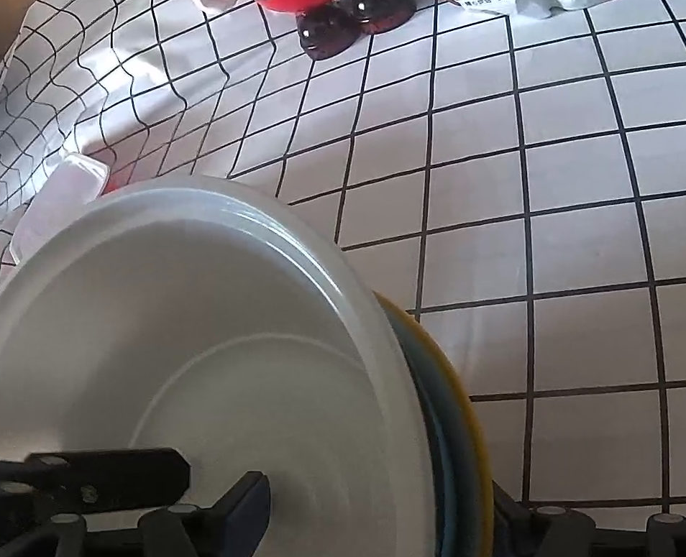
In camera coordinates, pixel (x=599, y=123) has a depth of 0.218 m.
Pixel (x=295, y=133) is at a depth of 0.334 m.
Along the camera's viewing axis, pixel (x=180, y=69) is 0.428 m out.
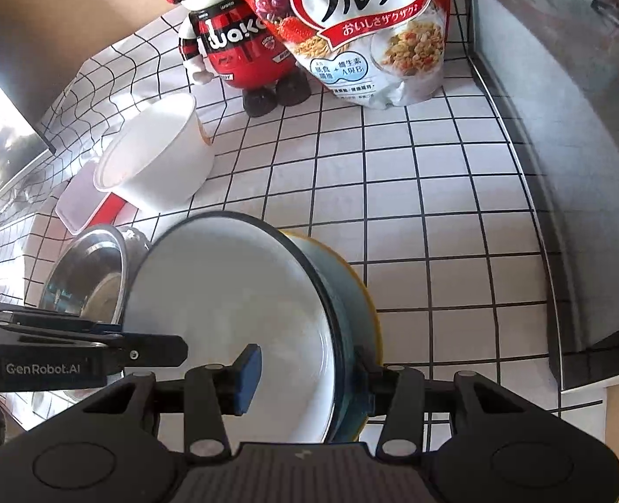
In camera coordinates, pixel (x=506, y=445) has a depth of 0.048 m.
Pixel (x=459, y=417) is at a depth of 0.066 m.
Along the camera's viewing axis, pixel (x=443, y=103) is 0.304 m out.
